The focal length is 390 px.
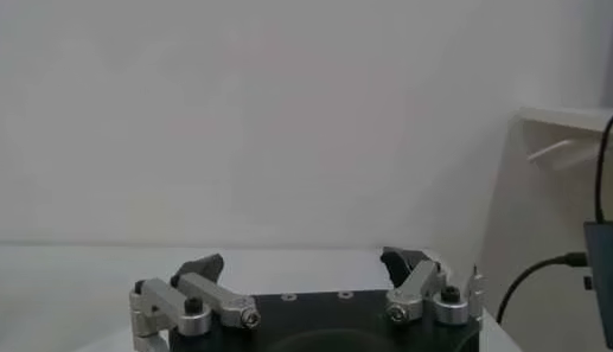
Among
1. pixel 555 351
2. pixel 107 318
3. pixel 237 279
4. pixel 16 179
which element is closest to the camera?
pixel 107 318

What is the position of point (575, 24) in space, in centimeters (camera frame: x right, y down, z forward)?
(39.0, -22.1, 58.3)

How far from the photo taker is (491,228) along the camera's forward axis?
65.9 cm

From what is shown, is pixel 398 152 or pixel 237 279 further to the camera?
pixel 398 152

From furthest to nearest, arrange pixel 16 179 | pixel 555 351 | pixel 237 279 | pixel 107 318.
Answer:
pixel 555 351 → pixel 16 179 → pixel 237 279 → pixel 107 318

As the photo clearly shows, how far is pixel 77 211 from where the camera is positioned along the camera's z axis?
0.582 meters

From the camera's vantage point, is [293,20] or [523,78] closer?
[293,20]

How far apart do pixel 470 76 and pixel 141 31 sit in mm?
479

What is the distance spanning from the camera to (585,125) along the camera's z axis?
479 millimetres

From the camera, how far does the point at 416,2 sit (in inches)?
21.73

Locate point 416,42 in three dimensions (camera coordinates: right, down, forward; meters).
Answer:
(0.157, -0.193, 0.567)

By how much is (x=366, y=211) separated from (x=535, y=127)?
278 mm

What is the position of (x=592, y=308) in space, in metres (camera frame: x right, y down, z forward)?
(0.396, 0.184, 0.566)

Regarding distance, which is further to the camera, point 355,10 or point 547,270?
point 547,270

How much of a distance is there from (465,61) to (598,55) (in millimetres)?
202

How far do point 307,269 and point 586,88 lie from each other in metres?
0.502

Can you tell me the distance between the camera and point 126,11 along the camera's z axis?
0.518m

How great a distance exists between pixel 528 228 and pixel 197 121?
0.541 meters

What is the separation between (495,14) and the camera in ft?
1.862

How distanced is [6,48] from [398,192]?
613 millimetres

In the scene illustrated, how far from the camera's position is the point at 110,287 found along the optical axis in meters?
0.470

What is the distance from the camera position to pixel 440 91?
59.0 cm

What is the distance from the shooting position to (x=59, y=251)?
22.20 inches
